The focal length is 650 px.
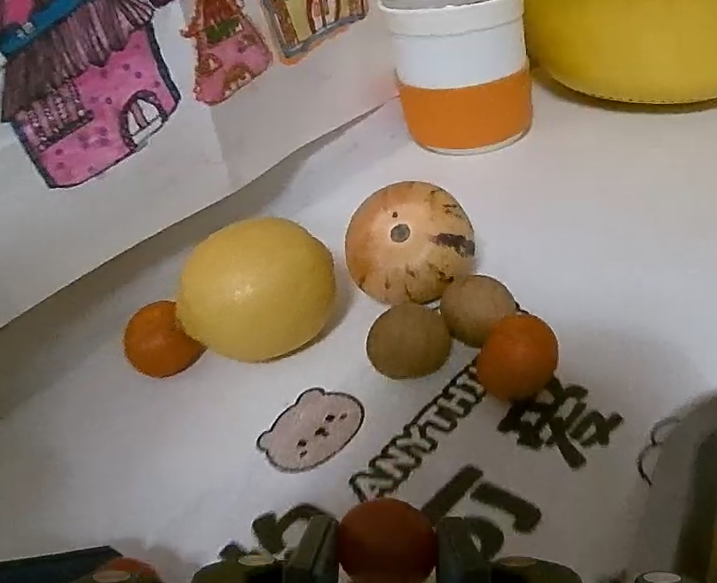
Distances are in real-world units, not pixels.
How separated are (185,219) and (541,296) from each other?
0.181 metres

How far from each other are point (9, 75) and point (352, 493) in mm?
219

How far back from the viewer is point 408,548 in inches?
4.97

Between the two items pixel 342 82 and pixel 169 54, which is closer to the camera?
pixel 169 54

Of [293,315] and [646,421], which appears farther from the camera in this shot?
[293,315]

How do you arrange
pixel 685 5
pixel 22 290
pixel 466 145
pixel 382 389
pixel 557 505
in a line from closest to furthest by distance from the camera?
pixel 557 505 < pixel 382 389 < pixel 22 290 < pixel 685 5 < pixel 466 145

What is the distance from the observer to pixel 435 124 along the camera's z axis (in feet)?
1.261

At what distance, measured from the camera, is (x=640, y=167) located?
338 millimetres

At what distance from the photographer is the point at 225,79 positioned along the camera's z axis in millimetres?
311

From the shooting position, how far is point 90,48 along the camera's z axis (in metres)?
0.263

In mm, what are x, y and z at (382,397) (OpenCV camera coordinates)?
(9, 39, 239)

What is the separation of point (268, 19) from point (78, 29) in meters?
0.102

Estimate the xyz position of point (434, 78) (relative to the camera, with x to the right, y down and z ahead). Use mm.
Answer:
(42, -122, 364)

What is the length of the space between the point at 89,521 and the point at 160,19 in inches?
8.53

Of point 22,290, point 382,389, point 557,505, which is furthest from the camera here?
point 22,290

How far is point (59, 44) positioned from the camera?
25.3 cm

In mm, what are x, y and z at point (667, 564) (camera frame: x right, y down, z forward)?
(79, 67, 144)

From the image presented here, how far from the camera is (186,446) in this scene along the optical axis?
9.49 inches

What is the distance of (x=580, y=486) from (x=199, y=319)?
15.3cm

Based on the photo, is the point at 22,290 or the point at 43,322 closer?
the point at 22,290

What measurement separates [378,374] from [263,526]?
75mm

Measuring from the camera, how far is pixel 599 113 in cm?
40.7

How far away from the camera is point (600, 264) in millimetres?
276
